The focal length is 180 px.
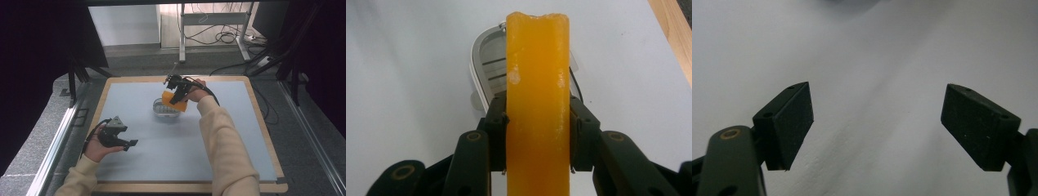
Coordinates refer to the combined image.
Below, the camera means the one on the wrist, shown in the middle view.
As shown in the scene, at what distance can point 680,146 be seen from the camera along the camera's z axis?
217mm

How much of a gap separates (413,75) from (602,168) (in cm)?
22.1

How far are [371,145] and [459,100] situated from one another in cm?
11.2

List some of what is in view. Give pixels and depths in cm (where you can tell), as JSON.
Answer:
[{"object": "slotted metal soap dish", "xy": [486, 68], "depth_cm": 17.3}, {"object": "orange soap bar", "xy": [538, 101]}]

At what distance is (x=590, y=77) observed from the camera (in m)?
0.222

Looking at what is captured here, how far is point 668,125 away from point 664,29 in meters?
0.133

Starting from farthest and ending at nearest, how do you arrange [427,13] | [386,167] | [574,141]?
1. [427,13]
2. [386,167]
3. [574,141]

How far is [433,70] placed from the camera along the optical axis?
8.40 inches

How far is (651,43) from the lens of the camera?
9.04 inches

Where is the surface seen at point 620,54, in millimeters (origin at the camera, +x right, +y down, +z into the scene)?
(131, -56, 227)

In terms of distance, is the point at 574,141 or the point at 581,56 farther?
the point at 581,56

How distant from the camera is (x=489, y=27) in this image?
22.2 cm

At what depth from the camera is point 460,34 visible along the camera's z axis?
8.64 inches

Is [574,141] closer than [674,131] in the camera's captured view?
Yes

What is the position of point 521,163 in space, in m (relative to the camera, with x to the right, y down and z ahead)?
(0.001, 0.030, 0.080)

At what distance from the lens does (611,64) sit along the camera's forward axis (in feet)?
0.737

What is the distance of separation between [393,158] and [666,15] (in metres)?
0.400

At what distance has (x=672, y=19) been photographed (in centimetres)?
24.8
